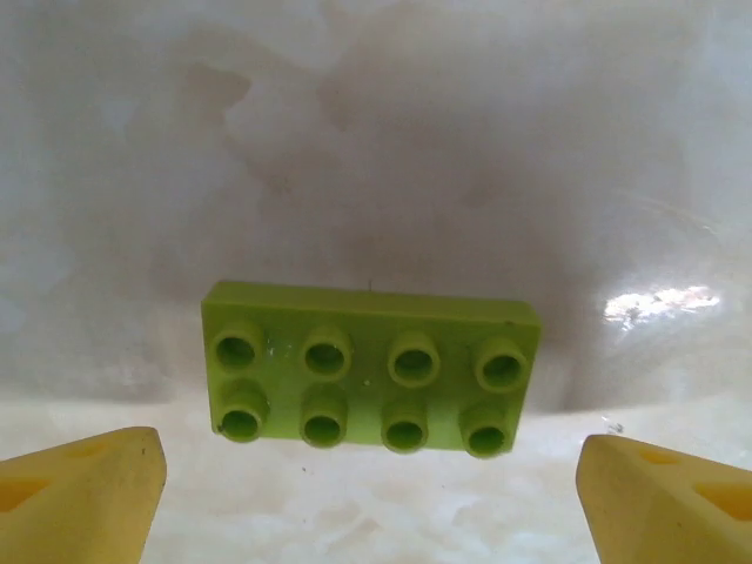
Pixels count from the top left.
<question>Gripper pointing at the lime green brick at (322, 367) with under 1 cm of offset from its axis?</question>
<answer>No</answer>
